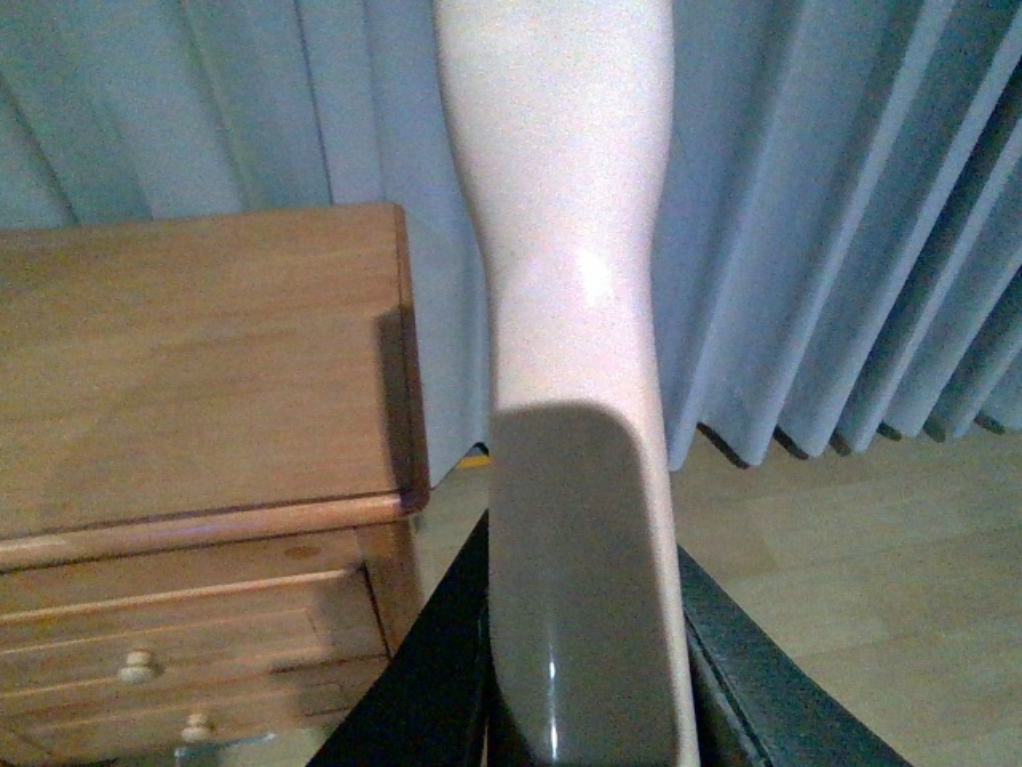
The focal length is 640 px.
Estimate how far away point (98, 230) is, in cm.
63.5
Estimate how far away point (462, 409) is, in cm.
100.3
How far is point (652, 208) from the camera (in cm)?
9.1
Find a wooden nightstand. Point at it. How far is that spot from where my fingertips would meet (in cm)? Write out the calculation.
Where the fingertips would meet: pixel (561, 533), depth ~ 10.0 cm
Wooden nightstand: pixel (214, 478), depth ~ 41.1 cm
Forward = object depth - fingertip depth = 41.1 - 10.0 = 31.1 cm
Right of the fingertips ~ -20.1 cm
Down from the fingertips ~ 3.4 cm
Straight-line distance = sqrt(forward**2 + right**2 + down**2) = sqrt(31.1**2 + (-20.1)**2 + 3.4**2) = 37.2 cm
